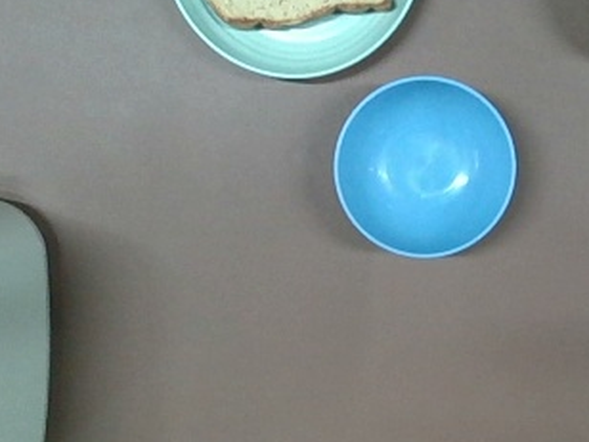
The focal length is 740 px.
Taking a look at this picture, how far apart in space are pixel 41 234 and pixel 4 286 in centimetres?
8.7

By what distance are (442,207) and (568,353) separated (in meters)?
0.17

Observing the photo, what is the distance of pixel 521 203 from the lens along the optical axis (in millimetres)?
591

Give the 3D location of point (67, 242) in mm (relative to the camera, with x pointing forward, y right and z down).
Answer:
(665, -188, 19)

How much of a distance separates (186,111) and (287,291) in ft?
0.55

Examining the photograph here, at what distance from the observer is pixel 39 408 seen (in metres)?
0.66

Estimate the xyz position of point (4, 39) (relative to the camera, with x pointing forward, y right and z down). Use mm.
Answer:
(652, -229, -145)

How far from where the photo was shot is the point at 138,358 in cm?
66.7

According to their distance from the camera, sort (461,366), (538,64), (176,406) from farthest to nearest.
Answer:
(176,406) > (461,366) > (538,64)

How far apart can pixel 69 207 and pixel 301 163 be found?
0.20 m

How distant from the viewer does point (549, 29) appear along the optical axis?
570mm

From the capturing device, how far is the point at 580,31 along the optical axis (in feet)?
1.85

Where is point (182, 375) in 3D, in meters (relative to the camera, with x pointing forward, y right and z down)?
(0.662, -0.095, 0.136)

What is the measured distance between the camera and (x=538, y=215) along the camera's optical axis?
0.59 m

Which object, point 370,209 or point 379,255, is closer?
point 370,209

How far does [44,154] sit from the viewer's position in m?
0.66

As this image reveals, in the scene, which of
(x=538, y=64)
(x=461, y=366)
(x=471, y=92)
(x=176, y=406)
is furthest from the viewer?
(x=176, y=406)

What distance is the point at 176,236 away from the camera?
64.7cm

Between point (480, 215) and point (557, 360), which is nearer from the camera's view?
point (480, 215)

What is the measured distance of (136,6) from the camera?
62.9 centimetres

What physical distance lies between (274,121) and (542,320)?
277 mm

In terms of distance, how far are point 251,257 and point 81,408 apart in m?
0.21
